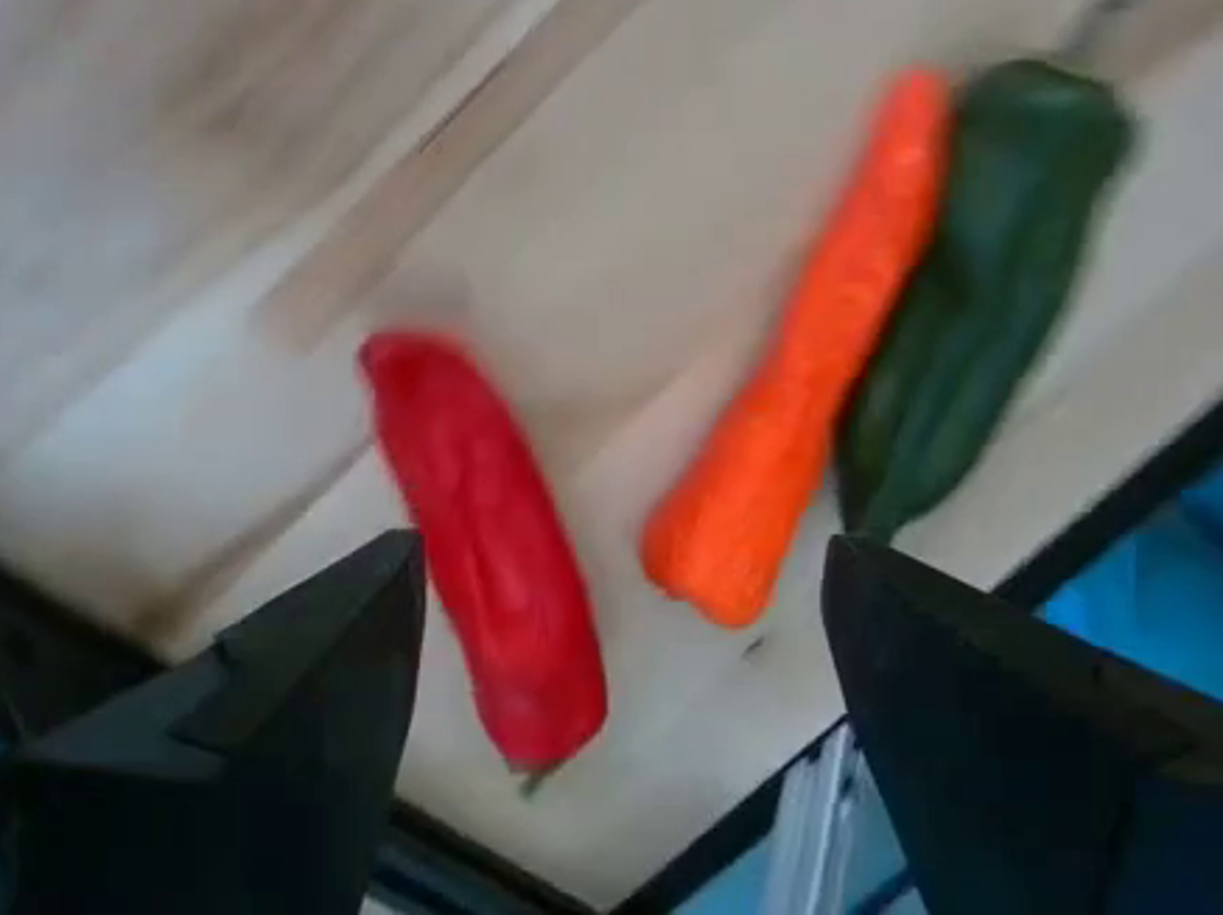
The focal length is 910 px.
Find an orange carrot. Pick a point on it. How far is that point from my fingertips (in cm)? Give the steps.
Where the fingertips would meet: pixel (644, 579), depth ~ 11.0 cm
Orange carrot: pixel (717, 533), depth ~ 22.7 cm
Forward = object depth - fingertip depth = 22.7 - 11.0 = 11.7 cm
Right of the fingertips ~ 2.9 cm
Down from the fingertips ~ 0.9 cm
Distance = sqrt(forward**2 + right**2 + down**2) = sqrt(11.7**2 + 2.9**2 + 0.9**2) = 12.1 cm
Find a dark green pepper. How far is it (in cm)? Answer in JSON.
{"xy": [1042, 121], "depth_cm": 19.7}
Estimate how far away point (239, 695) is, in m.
0.065
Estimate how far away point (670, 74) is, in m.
0.204
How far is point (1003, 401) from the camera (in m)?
0.228
